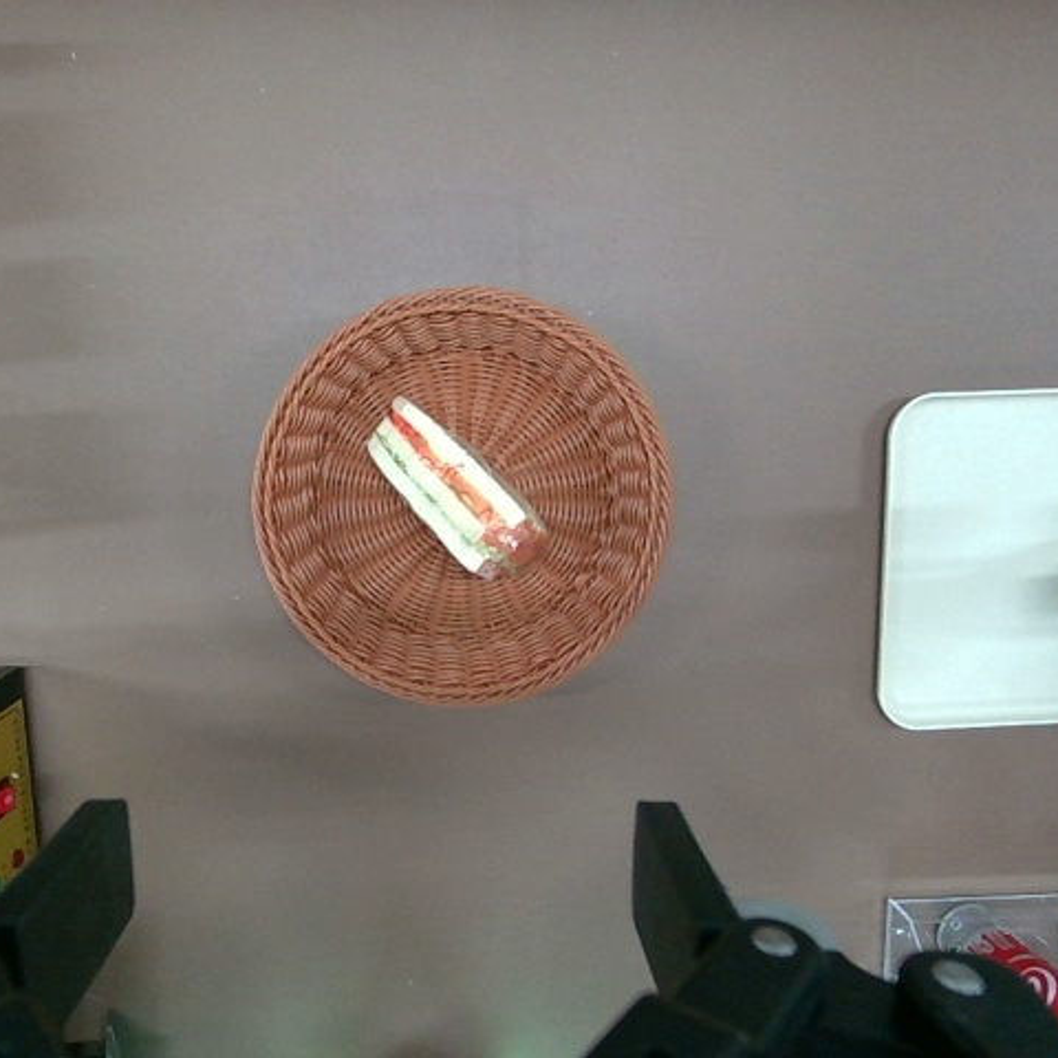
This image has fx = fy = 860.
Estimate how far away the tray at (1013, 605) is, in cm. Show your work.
Physical span: about 25.6 cm
Edges: (1013, 391), (1013, 726)
Span in pixels = 726 - 391 = 335 px
Distance = focal length * physical span / span in pixels = 860 * 25.6 / 335 = 65.7 cm
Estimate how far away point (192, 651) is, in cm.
63.8
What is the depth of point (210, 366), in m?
0.606
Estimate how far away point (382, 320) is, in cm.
55.6
